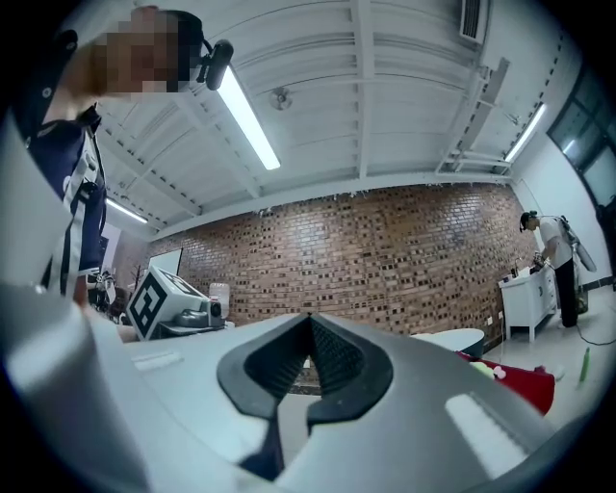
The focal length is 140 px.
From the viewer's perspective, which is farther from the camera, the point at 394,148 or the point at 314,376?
the point at 394,148

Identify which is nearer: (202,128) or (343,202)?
(202,128)

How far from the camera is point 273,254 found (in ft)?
5.94

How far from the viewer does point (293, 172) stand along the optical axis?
2083 mm

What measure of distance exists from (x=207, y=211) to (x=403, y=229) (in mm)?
3328

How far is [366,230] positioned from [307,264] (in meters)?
0.81

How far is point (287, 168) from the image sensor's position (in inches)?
78.86

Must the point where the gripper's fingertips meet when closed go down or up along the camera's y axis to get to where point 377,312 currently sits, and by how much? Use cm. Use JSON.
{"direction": "down", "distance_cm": 68.1}

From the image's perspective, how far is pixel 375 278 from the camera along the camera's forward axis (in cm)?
147.7

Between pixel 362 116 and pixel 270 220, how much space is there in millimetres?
1713

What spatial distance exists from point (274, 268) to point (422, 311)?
1753 mm

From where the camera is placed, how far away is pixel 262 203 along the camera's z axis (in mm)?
2155

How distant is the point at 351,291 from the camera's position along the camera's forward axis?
148.5 cm

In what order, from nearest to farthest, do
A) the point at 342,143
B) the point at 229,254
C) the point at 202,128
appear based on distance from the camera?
the point at 202,128 → the point at 342,143 → the point at 229,254

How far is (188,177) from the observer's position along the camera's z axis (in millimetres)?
1793

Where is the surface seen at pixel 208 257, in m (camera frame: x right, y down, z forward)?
(-1.661, 0.250, 2.015)

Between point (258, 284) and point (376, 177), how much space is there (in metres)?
2.20

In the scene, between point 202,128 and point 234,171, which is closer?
point 202,128

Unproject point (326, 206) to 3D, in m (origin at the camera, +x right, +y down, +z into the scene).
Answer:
(0.186, -0.476, 1.921)

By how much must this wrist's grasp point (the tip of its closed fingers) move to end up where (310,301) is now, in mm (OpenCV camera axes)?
(-21, 606, 1419)

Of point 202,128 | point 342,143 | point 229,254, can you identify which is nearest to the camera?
point 202,128

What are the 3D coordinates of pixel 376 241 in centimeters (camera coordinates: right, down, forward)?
(74.6, -0.7, 162.1)

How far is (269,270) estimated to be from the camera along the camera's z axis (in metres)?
1.75

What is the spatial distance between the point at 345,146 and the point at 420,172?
4.209 ft

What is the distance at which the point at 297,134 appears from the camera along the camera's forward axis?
1510 mm

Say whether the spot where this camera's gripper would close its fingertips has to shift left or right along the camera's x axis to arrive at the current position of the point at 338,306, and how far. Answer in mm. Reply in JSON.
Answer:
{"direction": "right", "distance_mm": 275}

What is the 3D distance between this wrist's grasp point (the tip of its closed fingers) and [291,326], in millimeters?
23
